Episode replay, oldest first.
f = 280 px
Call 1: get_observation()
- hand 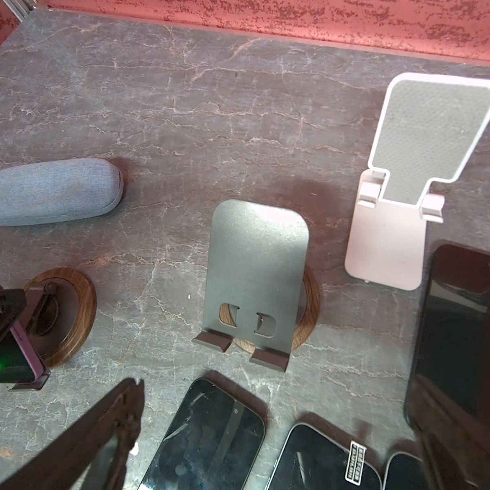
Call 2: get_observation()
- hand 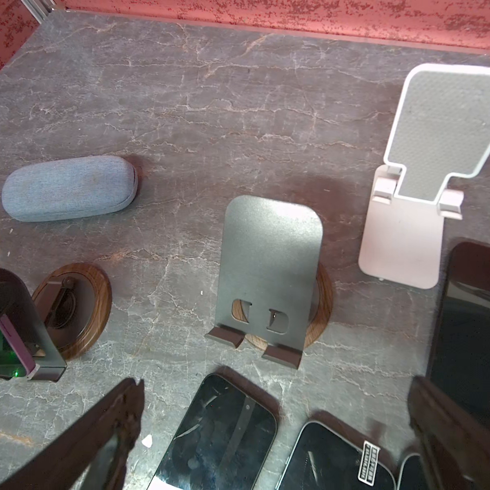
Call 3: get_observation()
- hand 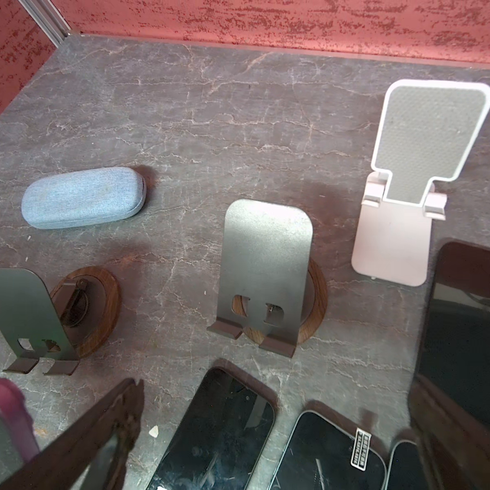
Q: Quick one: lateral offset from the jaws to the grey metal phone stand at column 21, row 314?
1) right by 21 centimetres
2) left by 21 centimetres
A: 2
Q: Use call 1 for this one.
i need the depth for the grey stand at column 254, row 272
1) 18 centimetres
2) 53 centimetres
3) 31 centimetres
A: 1
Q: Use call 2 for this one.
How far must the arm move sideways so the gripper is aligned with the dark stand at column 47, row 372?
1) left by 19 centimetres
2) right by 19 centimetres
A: 1
